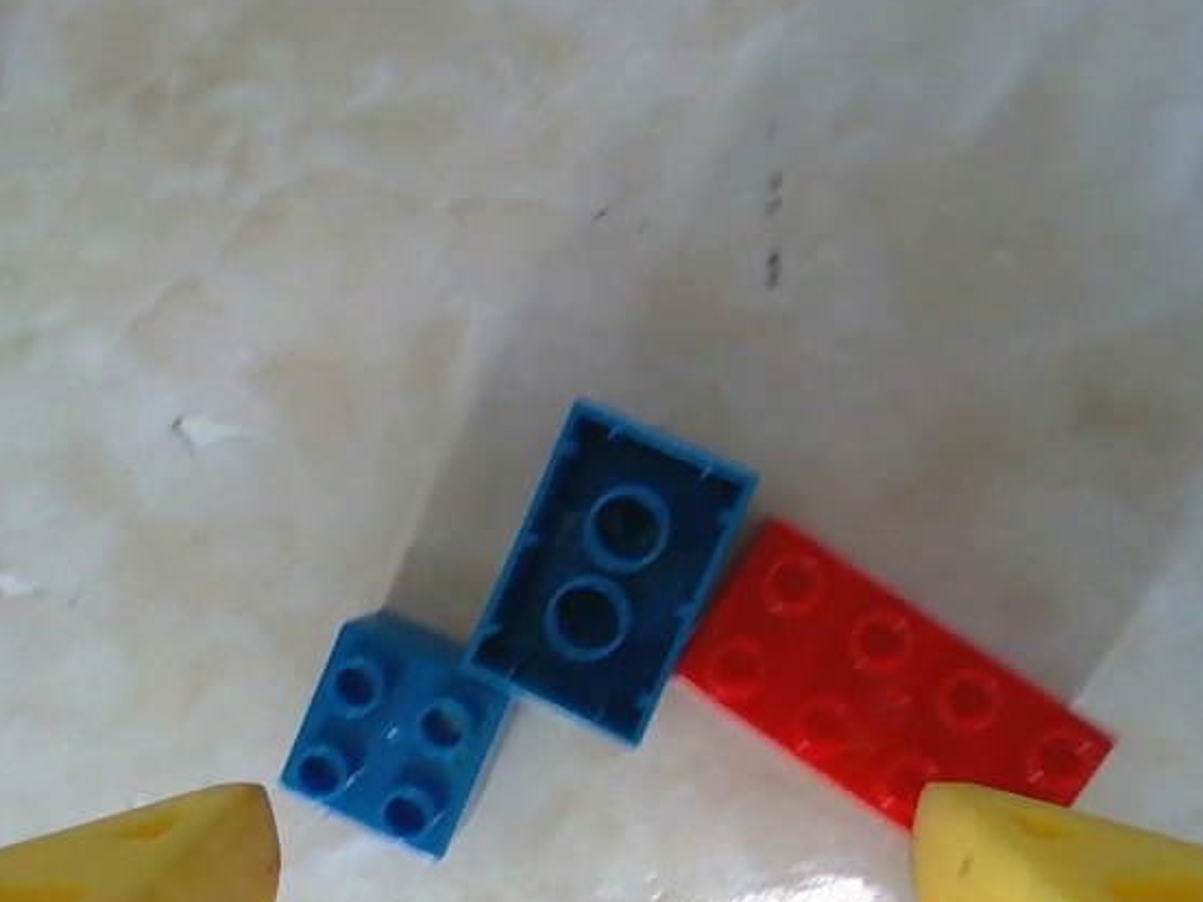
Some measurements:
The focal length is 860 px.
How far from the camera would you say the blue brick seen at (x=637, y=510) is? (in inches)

approximately 5.5 in

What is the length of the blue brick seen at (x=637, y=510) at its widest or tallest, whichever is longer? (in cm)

approximately 4.8 cm

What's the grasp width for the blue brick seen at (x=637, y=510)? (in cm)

approximately 3.1 cm

